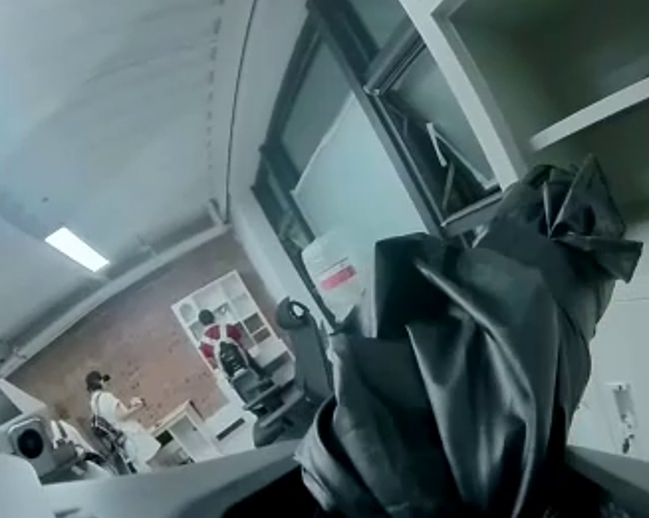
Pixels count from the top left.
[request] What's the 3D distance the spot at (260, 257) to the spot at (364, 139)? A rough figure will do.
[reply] 2.8 m
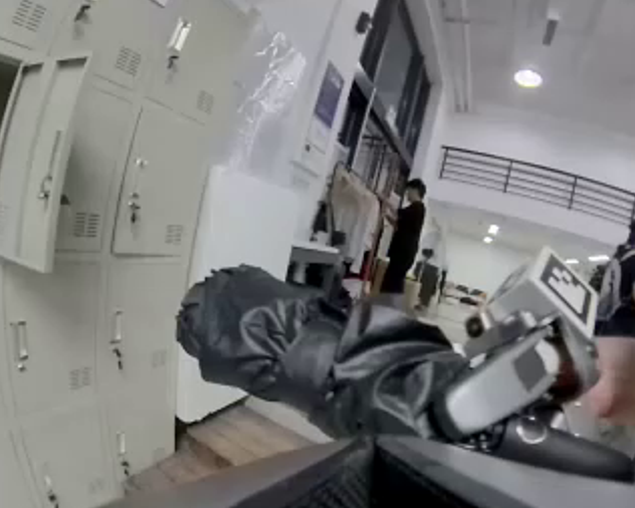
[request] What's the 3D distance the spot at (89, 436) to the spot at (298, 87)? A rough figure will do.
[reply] 1.8 m
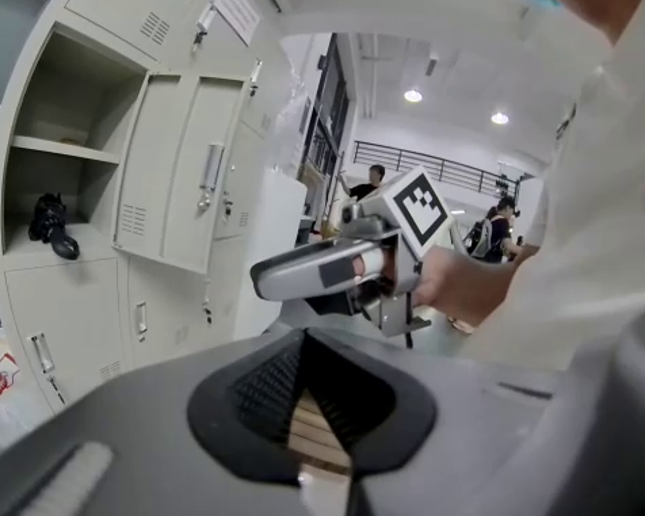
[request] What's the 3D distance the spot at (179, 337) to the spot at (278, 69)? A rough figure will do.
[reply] 1.2 m
